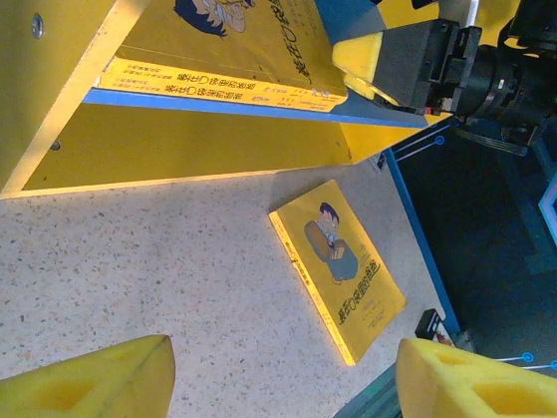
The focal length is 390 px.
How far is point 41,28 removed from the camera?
0.187m

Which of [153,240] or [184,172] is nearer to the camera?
[153,240]

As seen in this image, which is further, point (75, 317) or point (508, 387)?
point (75, 317)

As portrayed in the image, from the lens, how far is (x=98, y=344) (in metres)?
0.283

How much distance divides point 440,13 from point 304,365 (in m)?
0.358

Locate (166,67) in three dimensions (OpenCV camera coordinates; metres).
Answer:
(-0.056, -0.072, 0.197)

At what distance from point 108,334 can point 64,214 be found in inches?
3.87

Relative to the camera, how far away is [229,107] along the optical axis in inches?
10.35

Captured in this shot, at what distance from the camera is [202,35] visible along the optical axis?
0.728 ft

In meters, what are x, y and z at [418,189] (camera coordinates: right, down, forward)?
(0.290, -0.041, 0.798)

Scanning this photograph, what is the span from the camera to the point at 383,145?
613 mm

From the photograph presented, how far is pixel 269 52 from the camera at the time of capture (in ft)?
0.869

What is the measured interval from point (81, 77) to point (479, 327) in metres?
0.791

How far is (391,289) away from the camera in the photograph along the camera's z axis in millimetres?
559

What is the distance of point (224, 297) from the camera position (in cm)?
37.8

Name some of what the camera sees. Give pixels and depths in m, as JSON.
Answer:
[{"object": "loose book", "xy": [339, 265], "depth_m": 0.504}]

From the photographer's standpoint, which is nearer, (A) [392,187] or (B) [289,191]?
(B) [289,191]

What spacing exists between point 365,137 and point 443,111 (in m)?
0.335
